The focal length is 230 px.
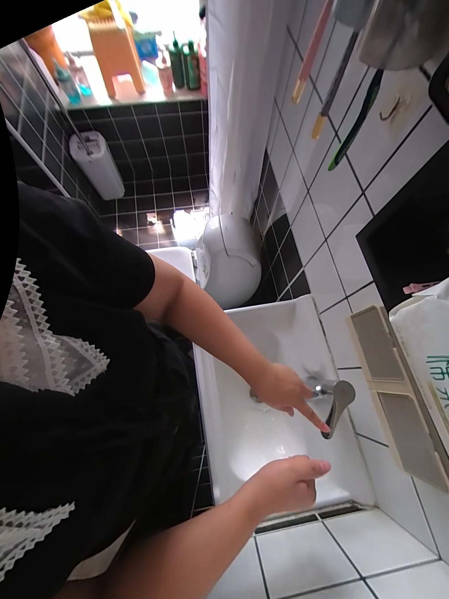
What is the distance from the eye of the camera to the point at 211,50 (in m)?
0.573

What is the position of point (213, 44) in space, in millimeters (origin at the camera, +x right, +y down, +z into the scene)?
(-26, -623, 554)

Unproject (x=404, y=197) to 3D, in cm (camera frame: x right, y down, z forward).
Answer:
(18.4, -10.4, 23.2)

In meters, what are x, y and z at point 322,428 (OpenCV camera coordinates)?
(0.191, 0.251, 0.439)

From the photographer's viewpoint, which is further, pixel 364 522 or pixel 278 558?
pixel 364 522

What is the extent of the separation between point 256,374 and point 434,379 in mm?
252

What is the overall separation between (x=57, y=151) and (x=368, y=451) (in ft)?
6.537

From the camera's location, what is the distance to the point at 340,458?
1.937 ft

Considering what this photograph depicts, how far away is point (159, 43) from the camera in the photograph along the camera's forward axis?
4.320ft

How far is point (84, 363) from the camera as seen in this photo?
0.211 m

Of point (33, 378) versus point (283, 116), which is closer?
point (33, 378)

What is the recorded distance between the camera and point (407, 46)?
0.204 m

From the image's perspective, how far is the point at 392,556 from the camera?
0.382 metres

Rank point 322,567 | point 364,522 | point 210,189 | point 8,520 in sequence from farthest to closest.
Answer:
1. point 210,189
2. point 364,522
3. point 322,567
4. point 8,520

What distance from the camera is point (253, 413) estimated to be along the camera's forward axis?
71.2 cm

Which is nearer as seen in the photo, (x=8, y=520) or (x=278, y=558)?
(x=8, y=520)

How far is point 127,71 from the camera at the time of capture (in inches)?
50.94

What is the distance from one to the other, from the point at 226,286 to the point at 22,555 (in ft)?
3.508

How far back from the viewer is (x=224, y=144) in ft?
2.861

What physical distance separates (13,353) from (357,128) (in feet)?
1.397

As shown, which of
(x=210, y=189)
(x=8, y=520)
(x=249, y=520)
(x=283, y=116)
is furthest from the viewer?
(x=210, y=189)

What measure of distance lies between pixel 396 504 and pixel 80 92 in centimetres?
217.6

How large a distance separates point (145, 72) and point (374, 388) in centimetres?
191.8
